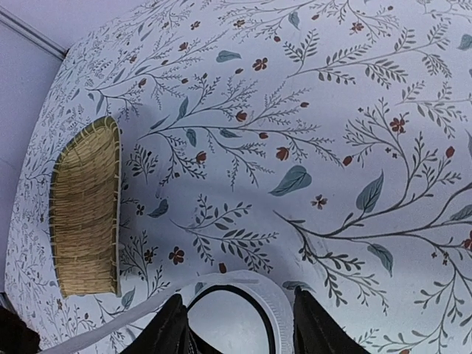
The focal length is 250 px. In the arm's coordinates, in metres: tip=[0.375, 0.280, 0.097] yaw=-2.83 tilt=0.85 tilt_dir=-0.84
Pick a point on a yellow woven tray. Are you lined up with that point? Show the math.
Yellow woven tray: pixel (84, 195)
Where the gripper would land, going straight down: (291, 281)
Gap right in the picture ≈ -0.260 m
Gap up in the picture ≈ 0.091 m
Picture right, in the arm's axes = (cos(yaw), sin(yaw)) = (cos(-2.83), sin(-2.83)) = (-0.952, -0.307)
Picture up, in the arm's axes = (-sin(yaw), cos(yaw)) = (0.307, -0.952)
Move = gap right × picture right + gap up × picture up = -0.260 × (-0.952, -0.307) + 0.091 × (0.307, -0.952) = (0.275, -0.007) m
Goal = tip + move = (0.375, 0.280) + (0.275, -0.007) = (0.650, 0.273) m
Distance to move = √(0.275² + (-0.007)²) = 0.275 m
Lined up (within 0.02 m)? 0.275 ≥ 0.02, so no
